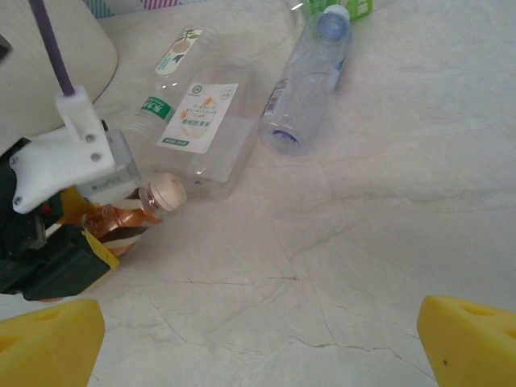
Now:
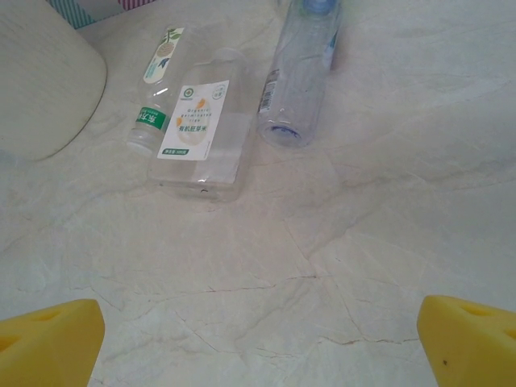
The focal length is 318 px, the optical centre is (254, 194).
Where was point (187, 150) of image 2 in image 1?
[187, 142]
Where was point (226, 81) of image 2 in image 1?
[236, 84]
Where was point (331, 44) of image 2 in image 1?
[338, 68]
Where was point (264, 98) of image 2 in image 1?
[269, 103]
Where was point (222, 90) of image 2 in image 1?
[230, 92]
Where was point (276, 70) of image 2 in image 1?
[285, 79]
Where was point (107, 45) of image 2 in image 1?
[122, 38]
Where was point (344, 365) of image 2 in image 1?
[312, 368]
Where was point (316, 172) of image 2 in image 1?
[308, 181]
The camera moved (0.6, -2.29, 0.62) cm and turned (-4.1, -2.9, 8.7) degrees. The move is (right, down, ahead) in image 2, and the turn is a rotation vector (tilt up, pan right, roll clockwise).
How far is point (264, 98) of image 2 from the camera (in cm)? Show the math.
In image 1: (269, 103)
Lens distortion: small
With the camera's turn undone = (269, 103) rotated by (4.1, 2.9, -8.7) degrees = (270, 75)
Shift in y = 75 - 98 = -23 px
Pixels from centre = 75 - 194 = -119 px
Depth = (focal length * move down - pixels from centre * move ahead) / shift = (318 * (-2.29) - (-119) * 0.62) / (-23) = (-728.22 - (-73.78)) / (-23) = -654.44 / (-23) = 28.5 cm
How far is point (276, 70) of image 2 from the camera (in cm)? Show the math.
In image 1: (285, 79)
Lens distortion: small
With the camera's turn undone = (285, 79) rotated by (4.1, 2.9, -8.7) degrees = (282, 47)
Shift in y = 47 - 70 = -23 px
Pixels from centre = 47 - 194 = -147 px
Depth = (focal length * move down - pixels from centre * move ahead) / shift = (318 * (-2.29) - (-147) * 0.62) / (-23) = (-728.22 - (-91.14)) / (-23) = -637.08 / (-23) = 27.7 cm
